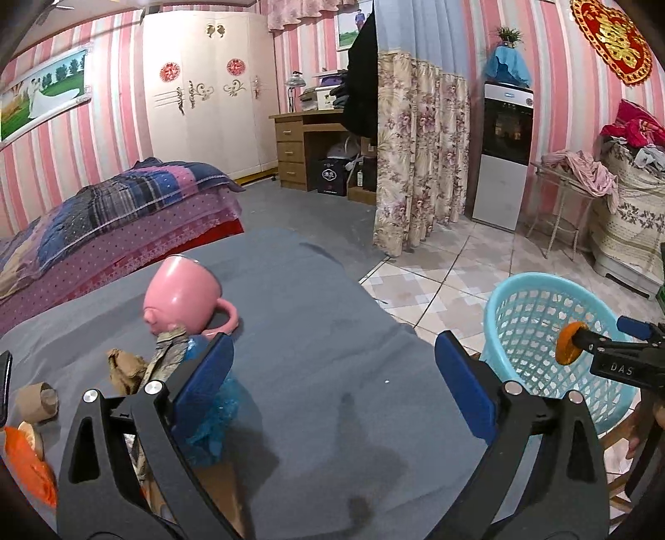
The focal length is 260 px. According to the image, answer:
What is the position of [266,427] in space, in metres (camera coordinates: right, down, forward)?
(-0.050, 0.124, 0.161)

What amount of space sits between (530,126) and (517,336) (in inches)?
62.35

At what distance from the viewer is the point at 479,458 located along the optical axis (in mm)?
123

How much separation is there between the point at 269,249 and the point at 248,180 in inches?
105.01

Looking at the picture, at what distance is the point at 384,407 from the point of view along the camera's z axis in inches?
6.82

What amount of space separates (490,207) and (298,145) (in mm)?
1647

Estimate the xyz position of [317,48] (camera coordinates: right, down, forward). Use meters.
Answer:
(-0.157, -2.248, 1.977)

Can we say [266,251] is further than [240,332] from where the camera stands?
Yes

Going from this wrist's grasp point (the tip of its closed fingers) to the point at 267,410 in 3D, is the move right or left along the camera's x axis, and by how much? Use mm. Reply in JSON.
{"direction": "left", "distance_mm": 51}

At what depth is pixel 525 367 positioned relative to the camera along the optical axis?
336mm

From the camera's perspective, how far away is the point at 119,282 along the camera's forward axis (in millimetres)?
303

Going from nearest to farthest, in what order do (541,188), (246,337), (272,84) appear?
(246,337)
(541,188)
(272,84)

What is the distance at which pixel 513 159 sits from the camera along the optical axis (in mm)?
1275

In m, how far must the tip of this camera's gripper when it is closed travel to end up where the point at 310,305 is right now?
0.146

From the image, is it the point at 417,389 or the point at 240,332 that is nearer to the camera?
the point at 417,389

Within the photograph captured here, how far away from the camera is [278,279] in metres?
0.313

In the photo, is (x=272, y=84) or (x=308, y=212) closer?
(x=308, y=212)

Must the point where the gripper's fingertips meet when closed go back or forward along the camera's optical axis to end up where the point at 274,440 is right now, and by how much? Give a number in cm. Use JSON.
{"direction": "forward", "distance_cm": 2.2}

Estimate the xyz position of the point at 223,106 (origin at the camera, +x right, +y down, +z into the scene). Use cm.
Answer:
(-112.8, -163.6, 211.9)

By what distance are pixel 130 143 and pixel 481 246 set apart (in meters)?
3.375

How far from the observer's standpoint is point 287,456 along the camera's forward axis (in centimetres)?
14.2

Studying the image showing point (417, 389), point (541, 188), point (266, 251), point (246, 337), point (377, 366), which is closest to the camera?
point (417, 389)

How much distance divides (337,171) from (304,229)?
0.739 m

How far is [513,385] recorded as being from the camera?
0.204 ft

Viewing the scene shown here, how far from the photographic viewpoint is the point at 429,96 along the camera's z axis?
2.917 ft

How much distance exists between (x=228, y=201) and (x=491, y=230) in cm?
164.0

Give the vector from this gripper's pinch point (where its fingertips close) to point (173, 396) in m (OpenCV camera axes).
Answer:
(-0.051, 0.008, -0.068)
